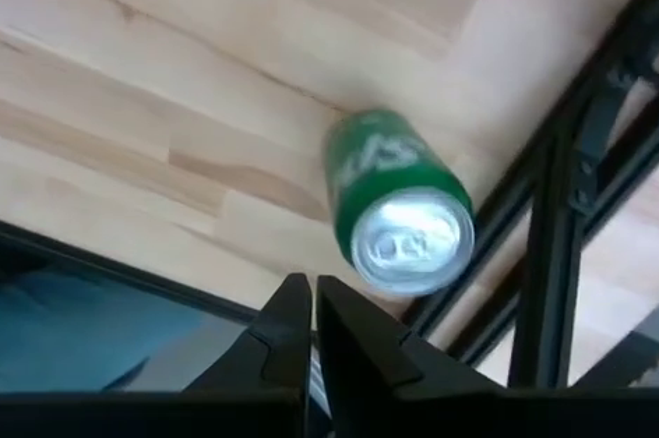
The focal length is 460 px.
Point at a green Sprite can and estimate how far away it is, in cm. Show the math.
Location: (400, 198)
Edges: (333, 213), (463, 190)
Apparent span = √((463 − 333)² + (213 − 190)²) = 132 px
Physical span ≈ 5.9 cm
Distance = focal length × physical span ÷ apparent span = 460 × 5.9 ÷ 132 = 20.6 cm
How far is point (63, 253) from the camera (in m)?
0.355
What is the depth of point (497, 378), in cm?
39.0
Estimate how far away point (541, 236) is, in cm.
25.8
